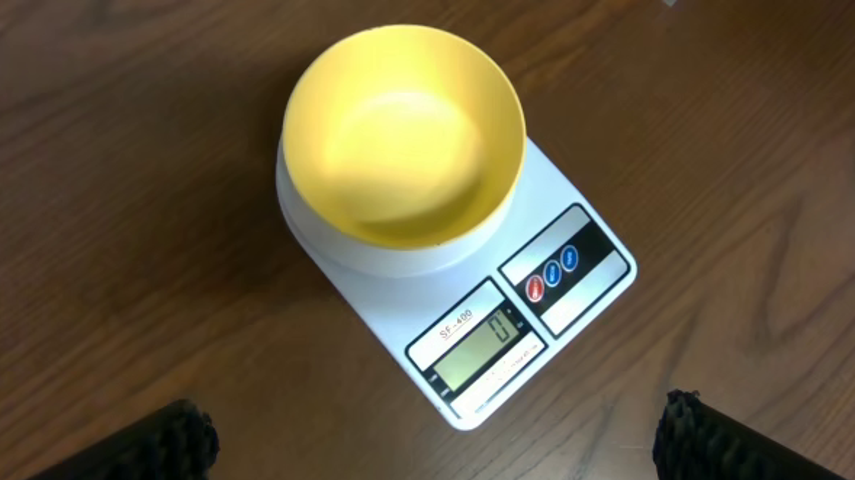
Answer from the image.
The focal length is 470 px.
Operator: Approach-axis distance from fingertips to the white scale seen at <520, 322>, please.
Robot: Around 0.165 meters to go.
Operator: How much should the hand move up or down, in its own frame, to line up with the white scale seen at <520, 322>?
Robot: It's 0.083 meters down.
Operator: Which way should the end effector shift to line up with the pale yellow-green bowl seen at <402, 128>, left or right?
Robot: That's left.
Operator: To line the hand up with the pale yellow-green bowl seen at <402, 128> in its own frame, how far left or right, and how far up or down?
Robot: It's 0.021 meters left and 0.020 meters up.
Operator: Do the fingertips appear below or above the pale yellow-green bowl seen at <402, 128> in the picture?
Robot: In the picture, the fingertips are below the pale yellow-green bowl seen at <402, 128>.
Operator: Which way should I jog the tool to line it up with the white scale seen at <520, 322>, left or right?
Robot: right
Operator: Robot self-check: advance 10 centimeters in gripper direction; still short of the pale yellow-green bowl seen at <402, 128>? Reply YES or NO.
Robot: YES.
